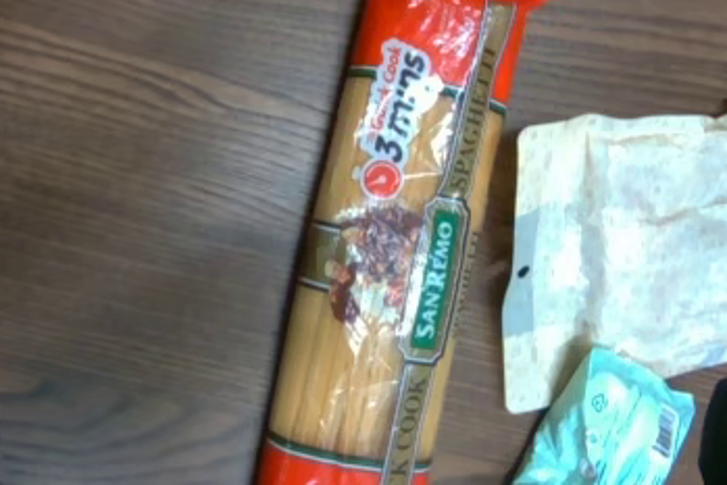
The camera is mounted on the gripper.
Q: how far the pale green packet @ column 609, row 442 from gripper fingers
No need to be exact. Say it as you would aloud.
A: three hundred two millimetres
